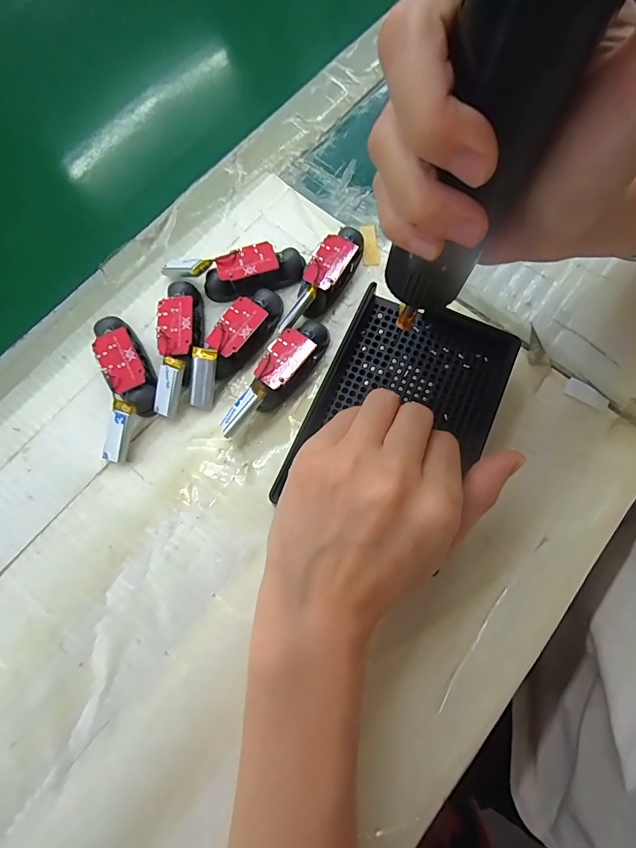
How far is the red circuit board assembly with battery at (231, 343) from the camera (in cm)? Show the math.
Edge pixels: (279, 296), (190, 403)
Actual size: about 8.3 cm
Apparent size = sqrt((279 - 190)^2 + (403 - 296)^2) = 139 px
Focal length: about 420 px
Distance = focal length * actual size / apparent size = 420 * 8.3 / 139 = 25.1 cm
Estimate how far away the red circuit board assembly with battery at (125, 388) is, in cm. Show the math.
Edge pixels: (109, 316), (123, 463)
Actual size: about 8.5 cm
Apparent size = sqrt((123 - 109)^2 + (463 - 316)^2) = 148 px
Distance = focal length * actual size / apparent size = 420 * 8.5 / 148 = 24.1 cm
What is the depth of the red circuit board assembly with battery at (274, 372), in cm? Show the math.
Edge pixels: (319, 323), (226, 438)
Actual size: about 8.5 cm
Apparent size = sqrt((319 - 226)^2 + (438 - 323)^2) = 148 px
Distance = focal length * actual size / apparent size = 420 * 8.5 / 148 = 24.1 cm
